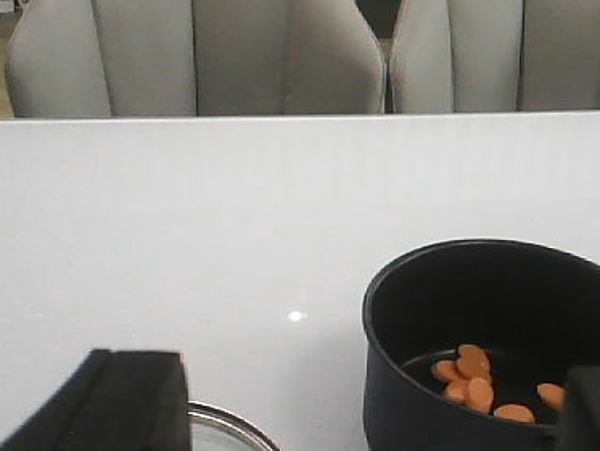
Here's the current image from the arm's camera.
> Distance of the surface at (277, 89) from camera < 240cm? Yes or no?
Yes
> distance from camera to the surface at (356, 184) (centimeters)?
Close to 75.8cm.
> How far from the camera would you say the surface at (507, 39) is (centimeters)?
Around 119.6cm.
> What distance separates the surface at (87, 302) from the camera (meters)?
Its depth is about 0.580m.
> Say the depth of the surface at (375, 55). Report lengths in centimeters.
Its depth is about 107.2cm.
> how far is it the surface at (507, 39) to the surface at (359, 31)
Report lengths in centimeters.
Close to 26.6cm.
